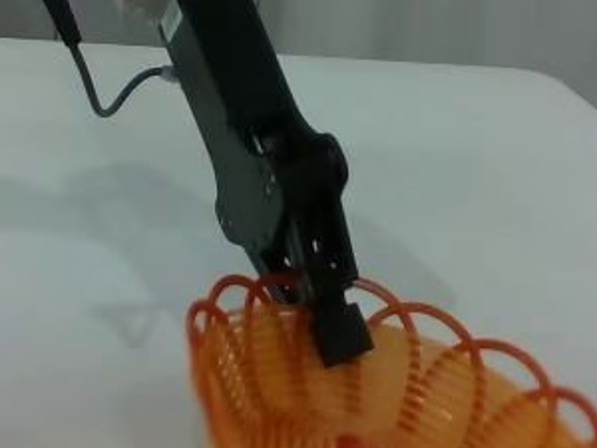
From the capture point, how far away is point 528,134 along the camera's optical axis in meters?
0.82

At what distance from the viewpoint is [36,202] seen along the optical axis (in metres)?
0.61

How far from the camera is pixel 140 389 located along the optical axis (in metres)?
0.48

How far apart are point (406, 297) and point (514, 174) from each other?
19.4cm

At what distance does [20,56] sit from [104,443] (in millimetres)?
398

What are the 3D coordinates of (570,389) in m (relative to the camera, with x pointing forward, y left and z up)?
(0.540, -0.119, -0.072)

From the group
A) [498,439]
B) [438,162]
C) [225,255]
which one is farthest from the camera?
[438,162]

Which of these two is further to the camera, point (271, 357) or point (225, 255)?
point (225, 255)

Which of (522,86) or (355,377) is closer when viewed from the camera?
(355,377)

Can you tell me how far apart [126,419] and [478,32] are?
77.8 centimetres

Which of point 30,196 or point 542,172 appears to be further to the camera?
point 542,172

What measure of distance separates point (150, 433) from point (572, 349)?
0.22 meters

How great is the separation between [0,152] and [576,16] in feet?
1.76

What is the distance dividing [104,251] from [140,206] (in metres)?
0.06

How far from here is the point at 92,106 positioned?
654 millimetres

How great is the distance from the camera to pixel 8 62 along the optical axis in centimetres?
76.6

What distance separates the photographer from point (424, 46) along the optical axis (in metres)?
1.27

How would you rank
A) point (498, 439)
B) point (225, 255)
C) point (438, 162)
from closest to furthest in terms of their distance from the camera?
point (498, 439) → point (225, 255) → point (438, 162)

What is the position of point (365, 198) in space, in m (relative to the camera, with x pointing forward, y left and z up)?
(0.684, -0.038, 0.015)

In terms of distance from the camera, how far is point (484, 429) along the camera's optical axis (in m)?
0.42

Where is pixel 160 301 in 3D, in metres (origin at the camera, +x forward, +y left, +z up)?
(0.545, 0.063, -0.035)

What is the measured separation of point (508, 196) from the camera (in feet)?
2.38

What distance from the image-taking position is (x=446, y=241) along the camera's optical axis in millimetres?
654
